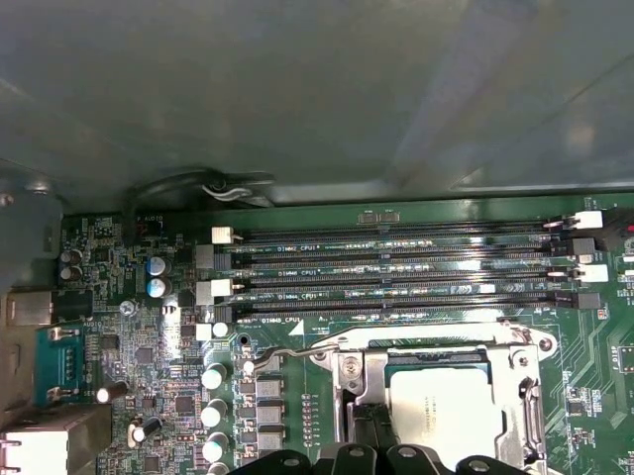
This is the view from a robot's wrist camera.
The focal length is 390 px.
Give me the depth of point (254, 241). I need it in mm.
around 166 mm
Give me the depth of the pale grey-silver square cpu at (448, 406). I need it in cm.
around 15.3 cm
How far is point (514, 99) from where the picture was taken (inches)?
around 3.2 in
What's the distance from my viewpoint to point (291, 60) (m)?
around 0.067 m
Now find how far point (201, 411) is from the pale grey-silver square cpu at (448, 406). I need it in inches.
around 4.0 in
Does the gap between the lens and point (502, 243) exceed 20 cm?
no
